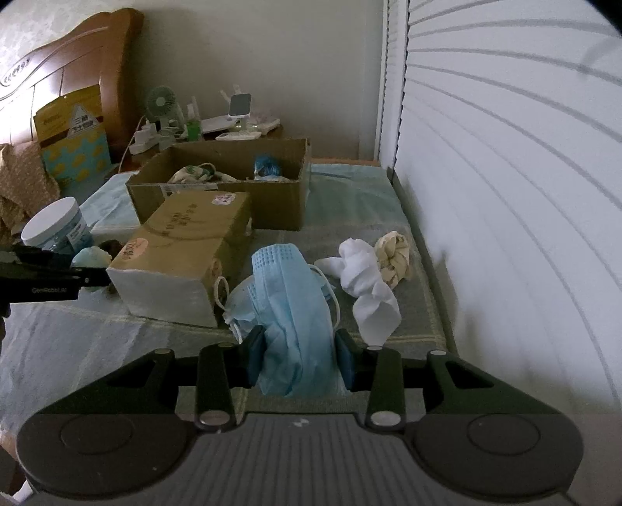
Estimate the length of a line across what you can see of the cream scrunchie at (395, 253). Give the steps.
Actual span ≈ 4.3 cm
Opposite edges: (388, 233), (401, 280)
Apparent span = √((401 - 388)² + (280 - 233)²) = 49 px
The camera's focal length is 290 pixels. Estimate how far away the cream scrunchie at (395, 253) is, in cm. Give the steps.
Depth = focal length · actual span / apparent span = 290 · 4.3 / 49 = 25.4 cm
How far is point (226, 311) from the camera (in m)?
0.22
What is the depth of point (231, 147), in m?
0.40
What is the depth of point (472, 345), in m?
0.19
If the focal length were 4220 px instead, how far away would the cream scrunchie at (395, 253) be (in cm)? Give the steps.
Depth = focal length · actual span / apparent span = 4220 · 4.3 / 49 = 370.3 cm
